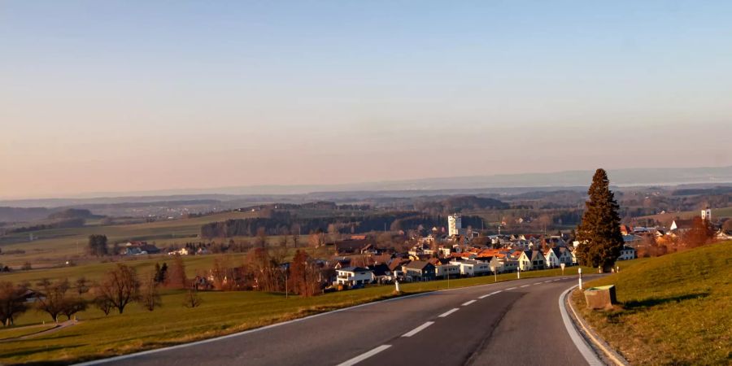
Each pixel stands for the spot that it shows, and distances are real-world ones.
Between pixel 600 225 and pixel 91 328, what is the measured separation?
125 ft

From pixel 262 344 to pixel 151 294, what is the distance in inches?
2179

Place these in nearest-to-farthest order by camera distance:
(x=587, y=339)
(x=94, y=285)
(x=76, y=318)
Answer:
(x=587, y=339), (x=76, y=318), (x=94, y=285)

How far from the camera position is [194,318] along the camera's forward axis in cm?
3306

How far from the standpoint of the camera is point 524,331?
12.4m

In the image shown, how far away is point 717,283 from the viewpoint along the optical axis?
19812 mm

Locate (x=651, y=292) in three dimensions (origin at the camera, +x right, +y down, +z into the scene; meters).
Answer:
(9.86, 3.77, 19.95)

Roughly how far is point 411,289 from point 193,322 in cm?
2074

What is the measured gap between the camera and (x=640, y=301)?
55.0ft

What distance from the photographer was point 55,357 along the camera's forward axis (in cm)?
1055

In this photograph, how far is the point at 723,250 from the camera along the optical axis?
101 ft

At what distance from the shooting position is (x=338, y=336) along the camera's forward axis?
464 inches

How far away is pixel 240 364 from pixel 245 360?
12.7 inches

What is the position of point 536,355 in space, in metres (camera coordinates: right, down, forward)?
(2.83, 2.87, 9.60)

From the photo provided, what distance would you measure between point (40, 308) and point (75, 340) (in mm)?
37391

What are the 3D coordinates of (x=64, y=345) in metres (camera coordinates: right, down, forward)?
(-12.44, 6.70, 23.88)

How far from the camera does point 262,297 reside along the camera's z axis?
205ft

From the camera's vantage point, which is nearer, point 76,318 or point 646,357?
point 646,357

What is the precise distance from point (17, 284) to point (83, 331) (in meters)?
42.1

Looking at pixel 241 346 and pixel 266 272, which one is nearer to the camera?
pixel 241 346

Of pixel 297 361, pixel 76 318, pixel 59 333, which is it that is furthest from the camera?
pixel 76 318

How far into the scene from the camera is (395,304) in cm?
1903
